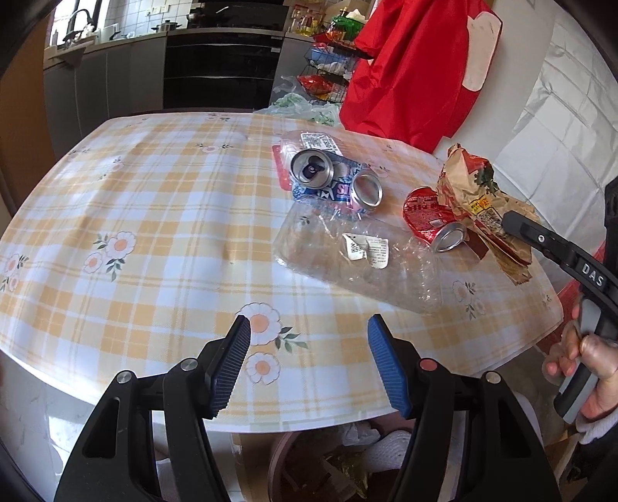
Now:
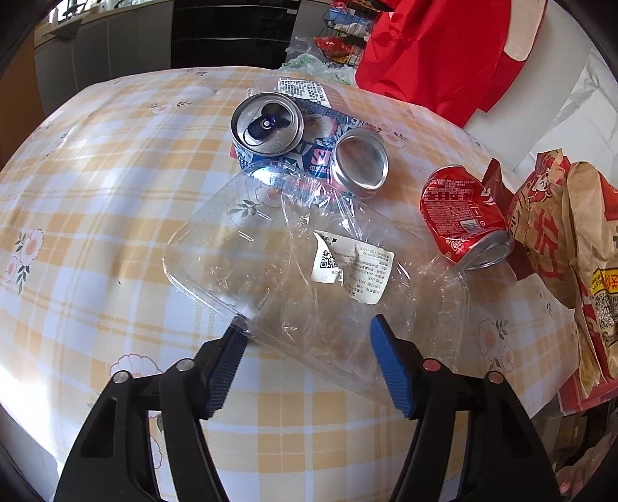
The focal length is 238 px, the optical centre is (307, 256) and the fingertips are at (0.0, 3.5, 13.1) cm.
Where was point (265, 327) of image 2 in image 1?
[331, 281]
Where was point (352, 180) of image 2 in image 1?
[363, 201]
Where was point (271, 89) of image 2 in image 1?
[298, 141]
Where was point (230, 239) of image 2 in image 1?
[298, 237]
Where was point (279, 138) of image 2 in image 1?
[319, 178]
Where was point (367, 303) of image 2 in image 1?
[380, 268]
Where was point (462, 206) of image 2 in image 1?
[430, 212]
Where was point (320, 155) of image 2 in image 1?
[342, 187]
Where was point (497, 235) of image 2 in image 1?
[452, 224]
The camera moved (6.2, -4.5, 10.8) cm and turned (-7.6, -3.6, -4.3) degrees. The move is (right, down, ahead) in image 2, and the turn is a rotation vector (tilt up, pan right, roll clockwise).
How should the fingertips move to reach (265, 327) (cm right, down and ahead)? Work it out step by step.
Same point in image 1: (331, 281)
Lens distortion: small
Corrected for the turn = (331, 281) rotated by (7.6, 3.6, 4.3) degrees = (345, 252)
Disparity in x = 345 − 265 = 80 px
Pixels from centre = 345 − 307 = 38 px
Depth = (focal length × move right − pixels from centre × move ahead) / disparity = (238 × 6.2 − 38 × 10.8) / 80 = (1475.6 − 410.4) / 80 = 1065.2 / 80 = 13.3 cm
Right of the camera ≈ -2.5 cm
Down from the camera ≈ 4.1 cm
From the fingertips = (right, down, depth) − fingertips = (-2.5, 4.1, 13.3) − (0.0, 3.5, 13.1) = (-2.5, 0.6, 0.2) cm
Would closing now pinch that exact spot? maybe
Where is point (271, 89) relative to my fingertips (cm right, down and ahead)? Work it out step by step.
Same point in image 1: (298, 141)
Lens distortion: too large to triangulate
Depth by eye ≈ 21.5 cm
Right of the camera ≈ -4.0 cm
Down from the camera ≈ -18.6 cm
From the fingertips = (right, down, depth) − fingertips = (-4.0, -18.6, 21.5) − (0.0, 3.5, 13.1) = (-4.0, -22.1, 8.4) cm
Would closing now pinch that exact spot? no
